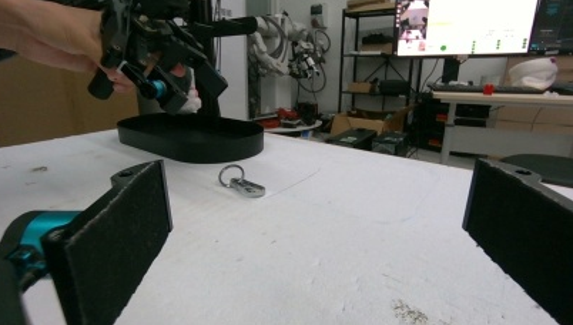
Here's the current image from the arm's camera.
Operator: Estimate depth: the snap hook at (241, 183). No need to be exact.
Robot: Approximately 34 cm.
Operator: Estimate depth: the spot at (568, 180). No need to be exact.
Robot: Approximately 88 cm.
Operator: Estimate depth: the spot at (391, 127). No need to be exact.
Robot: Approximately 262 cm.
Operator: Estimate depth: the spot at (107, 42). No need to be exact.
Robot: Approximately 26 cm.
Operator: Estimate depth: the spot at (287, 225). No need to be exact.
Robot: Approximately 27 cm.
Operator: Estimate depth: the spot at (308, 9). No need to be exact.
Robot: Approximately 330 cm.
